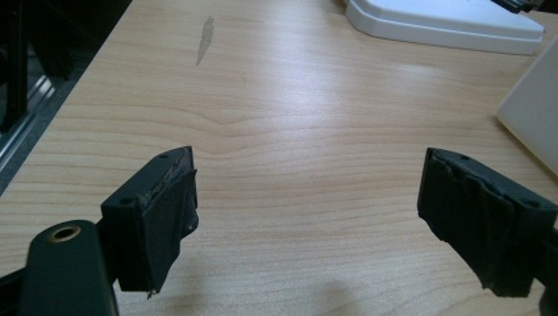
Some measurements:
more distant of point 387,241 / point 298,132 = point 298,132
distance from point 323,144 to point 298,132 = 19 mm
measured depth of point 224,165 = 164 mm
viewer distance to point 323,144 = 192 mm
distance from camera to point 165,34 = 250 mm
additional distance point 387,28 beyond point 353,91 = 67 mm
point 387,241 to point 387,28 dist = 251 mm
